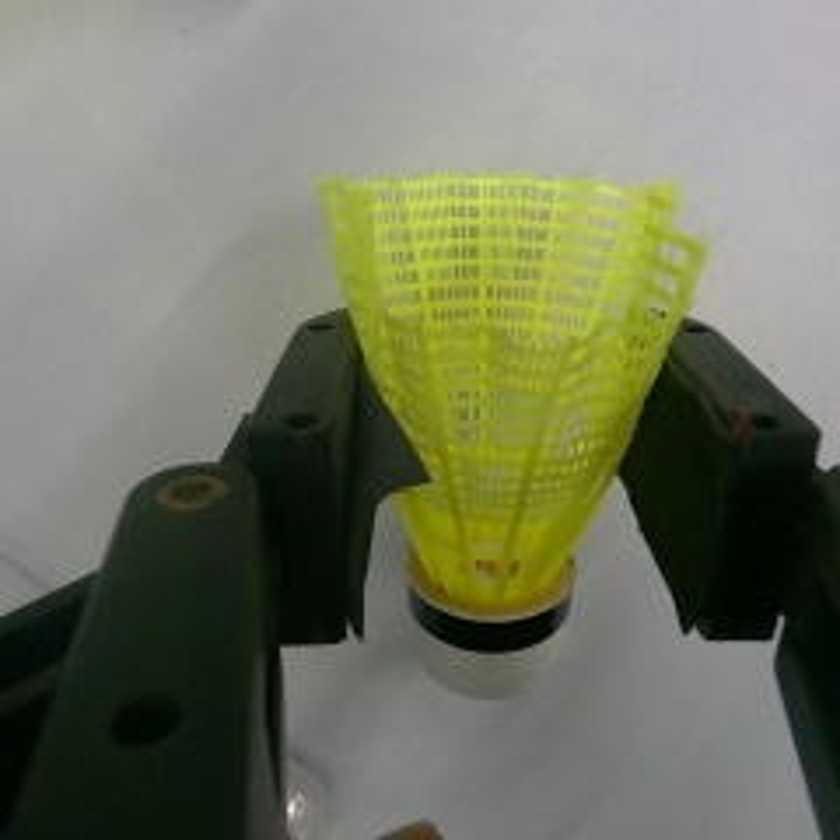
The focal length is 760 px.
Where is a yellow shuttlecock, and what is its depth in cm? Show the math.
Location: (519, 274)
Opposite edges: (513, 177), (528, 614)
Size in the image = √((528 − 513)² + (614 − 177)²) = 437 px
Actual size ≈ 6.1 cm
Distance = focal length × actual size / size in the image = 760 × 6.1 / 437 = 10.6 cm
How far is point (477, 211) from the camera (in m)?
0.107
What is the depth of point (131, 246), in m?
0.130
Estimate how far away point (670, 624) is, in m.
0.147
